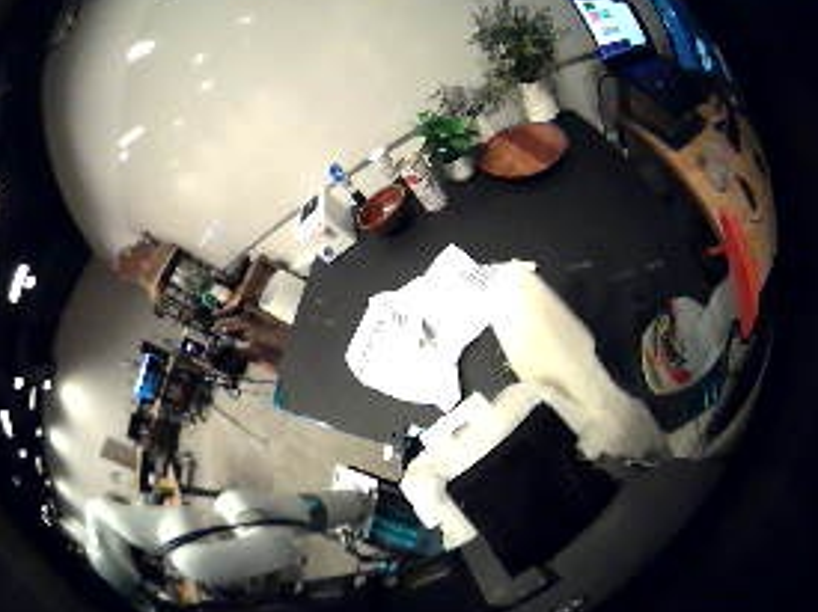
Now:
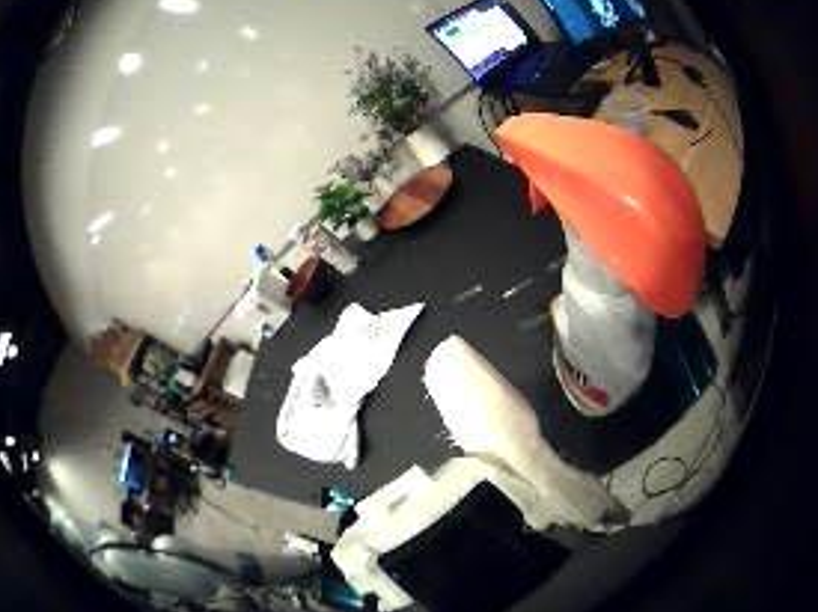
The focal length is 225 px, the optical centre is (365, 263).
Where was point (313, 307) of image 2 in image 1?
[384, 239]
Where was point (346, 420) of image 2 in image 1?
[442, 364]
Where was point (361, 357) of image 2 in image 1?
[461, 304]
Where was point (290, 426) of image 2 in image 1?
[368, 361]
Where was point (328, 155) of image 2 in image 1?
[426, 79]
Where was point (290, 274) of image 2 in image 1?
[362, 200]
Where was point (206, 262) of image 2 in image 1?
[259, 177]
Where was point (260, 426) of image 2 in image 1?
[320, 354]
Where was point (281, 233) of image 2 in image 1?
[351, 154]
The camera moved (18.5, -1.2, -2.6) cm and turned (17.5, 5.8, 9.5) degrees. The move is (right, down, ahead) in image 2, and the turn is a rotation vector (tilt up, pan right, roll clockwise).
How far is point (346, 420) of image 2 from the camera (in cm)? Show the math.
In image 1: (442, 364)
Lens distortion: too large to triangulate
Estimated depth: about 34.4 cm
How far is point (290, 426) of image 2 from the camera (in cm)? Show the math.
In image 1: (368, 361)
Lens distortion: too large to triangulate
Estimated depth: about 43.4 cm
